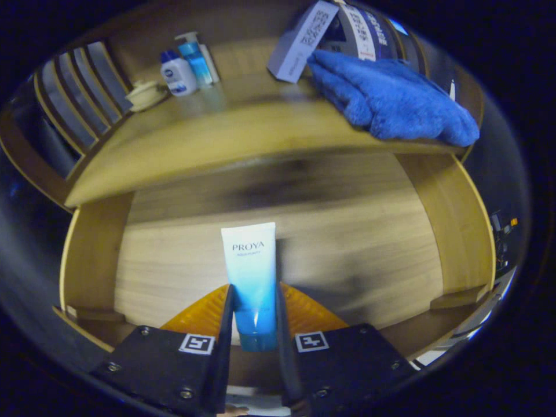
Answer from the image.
1. whats closer to the camera the blue towel or point (213, 280)
Don't guess: give 'n/a' if it isn't shown.
the blue towel
2. If you stretched a string from point (379, 98) straight to point (387, 274), how long would it be? Roughly is fine. Say it as you would aloud.
eight inches
3. distance from camera to the open drawer at (344, 255)? Roughly is fine. Say it as you would aloud. Don't guess: give 'n/a' if it isn't shown.
eight inches
4. how far point (225, 149) from the tube at (249, 278)
Roughly is fine. Say it as you would aloud. Don't guess: give 'n/a' if it isn't shown.
five inches
5. At what distance from the camera does the desk at (205, 139) appear? Roughly is fine. Say it as you would aloud. Don't guess: give 'n/a' if it isn't shown.
six inches
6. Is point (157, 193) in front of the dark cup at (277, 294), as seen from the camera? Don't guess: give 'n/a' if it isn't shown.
n/a
7. Estimate the distance from the camera to point (238, 267). Roughly is fine. Say it as you would aloud.
five inches
